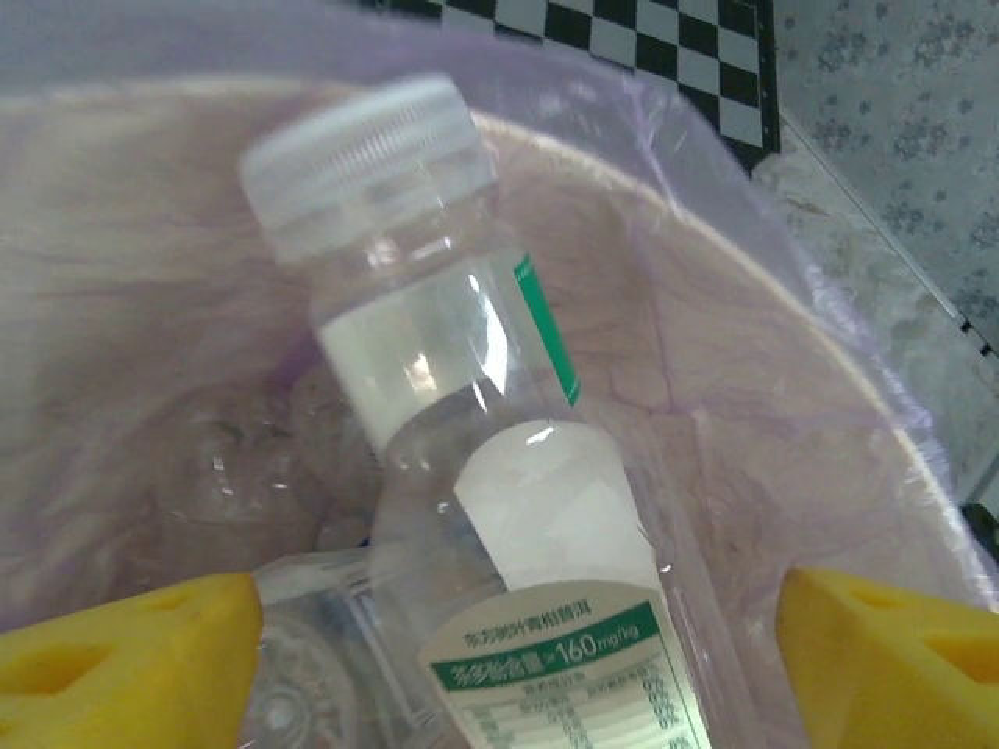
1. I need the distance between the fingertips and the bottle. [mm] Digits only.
12
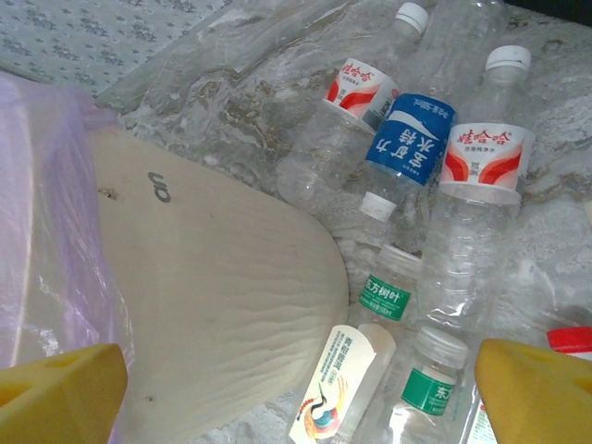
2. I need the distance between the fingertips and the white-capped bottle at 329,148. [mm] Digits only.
295
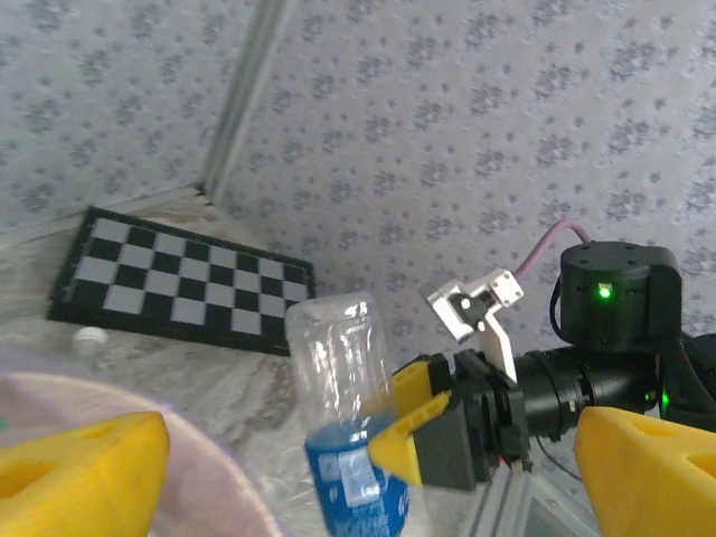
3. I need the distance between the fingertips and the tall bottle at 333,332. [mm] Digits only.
210
